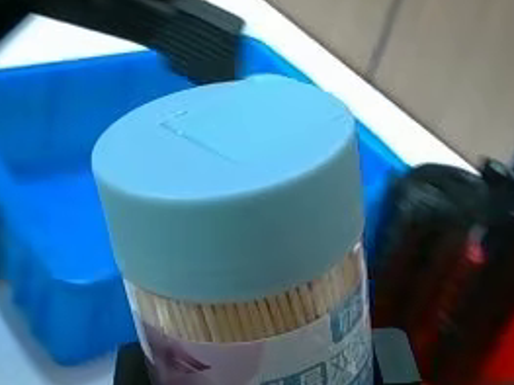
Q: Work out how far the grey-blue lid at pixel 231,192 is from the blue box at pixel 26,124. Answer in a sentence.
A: My estimate is 389mm.
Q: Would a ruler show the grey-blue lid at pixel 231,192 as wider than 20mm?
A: yes
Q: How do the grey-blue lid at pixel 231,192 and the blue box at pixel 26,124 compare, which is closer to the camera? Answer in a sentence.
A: I'd say the grey-blue lid.
